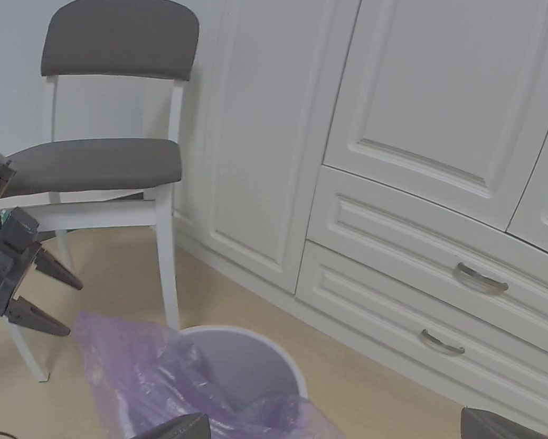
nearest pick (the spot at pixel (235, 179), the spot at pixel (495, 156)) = The spot at pixel (495, 156)
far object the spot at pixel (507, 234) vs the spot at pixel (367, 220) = The spot at pixel (367, 220)
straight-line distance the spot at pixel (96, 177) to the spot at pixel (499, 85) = 643 mm
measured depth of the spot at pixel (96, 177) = 372 mm
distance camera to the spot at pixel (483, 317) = 422 mm
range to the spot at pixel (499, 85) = 358 mm
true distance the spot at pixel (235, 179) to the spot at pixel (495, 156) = 627 mm
